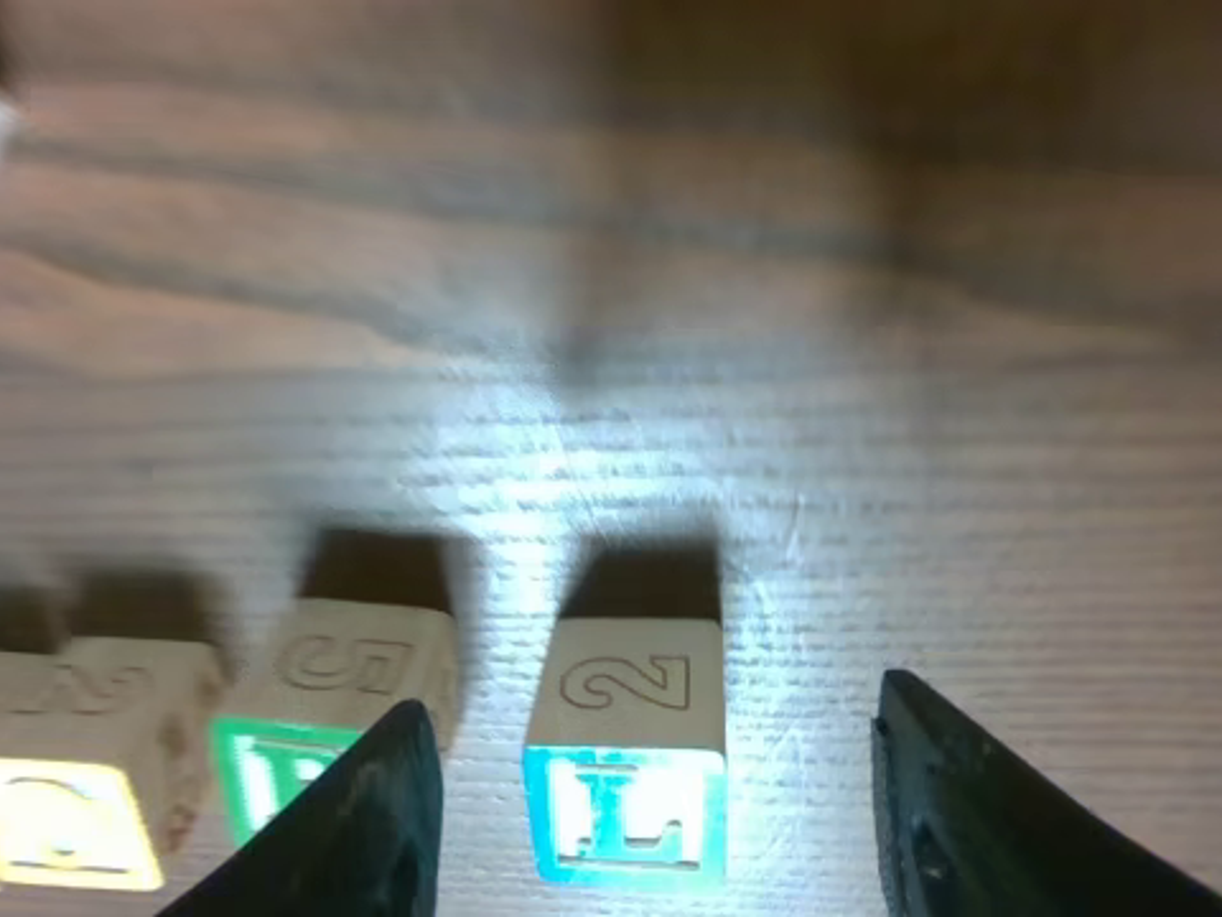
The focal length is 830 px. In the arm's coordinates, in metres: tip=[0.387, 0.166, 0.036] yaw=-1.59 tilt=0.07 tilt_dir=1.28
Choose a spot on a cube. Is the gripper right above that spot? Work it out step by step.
Cube: pixel (627, 727)
Going straight down, the gripper lands at: (654, 548)
Gap right in the picture ≈ -0.003 m
Gap up in the picture ≈ -0.017 m
Picture right, in the arm's axes = (cos(yaw), sin(yaw)) = (cos(-1.59), sin(-1.59)) = (-0.019, -1.000)
Picture up, in the arm's axes = (-sin(yaw), cos(yaw)) = (1.000, -0.019)
Move = gap right · picture right + gap up · picture up = -0.003 · (-0.019, -1.000) + (-0.017) · (1.000, -0.019) = (-0.017, 0.003) m
Goal = tip + move = (0.387, 0.166) + (-0.017, 0.003) = (0.370, 0.169) m
Distance to move = √((-0.017)² + 0.003²) = 0.017 m
Lined up (within 0.02 m)? 0.017 < 0.02, so yes
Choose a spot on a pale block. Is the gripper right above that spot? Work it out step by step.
Pale block: pixel (77, 778)
Going straight down, the gripper lands at: (654, 548)
Gap right in the picture ≈ -0.090 m
Gap up in the picture ≈ -0.030 m
Picture right, in the arm's axes = (cos(yaw), sin(yaw)) = (cos(-1.59), sin(-1.59)) = (-0.019, -1.000)
Picture up, in the arm's axes = (-sin(yaw), cos(yaw)) = (1.000, -0.019)
Move = gap right · picture right + gap up · picture up = -0.090 · (-0.019, -1.000) + (-0.030) · (1.000, -0.019) = (-0.028, 0.091) m
Goal = tip + move = (0.387, 0.166) + (-0.028, 0.091) = (0.359, 0.257) m
Distance to move = √((-0.028)² + 0.091²) = 0.095 m
Lined up (within 0.02 m)? 0.095 ≥ 0.02, so no
